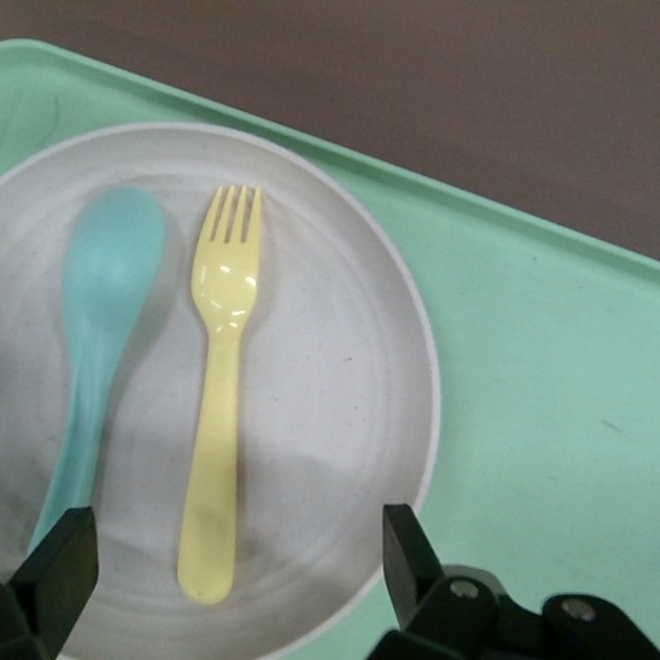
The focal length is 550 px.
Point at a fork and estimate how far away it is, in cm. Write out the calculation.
Pixel: (226, 259)
Edges: (204, 603), (230, 186)
Apparent size = √((230 - 204)² + (603 - 186)²) = 418 px
True size ≈ 15.8 cm
Depth = focal length · true size / apparent size = 550 · 15.8 / 418 = 20.8 cm
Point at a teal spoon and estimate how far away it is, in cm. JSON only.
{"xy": [117, 247], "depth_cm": 20.0}
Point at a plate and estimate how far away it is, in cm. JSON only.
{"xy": [339, 376], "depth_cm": 21.1}
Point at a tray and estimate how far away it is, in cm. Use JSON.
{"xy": [582, 348], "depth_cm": 21.2}
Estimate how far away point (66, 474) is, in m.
0.206
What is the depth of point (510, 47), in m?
0.221
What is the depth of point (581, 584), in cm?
20.8
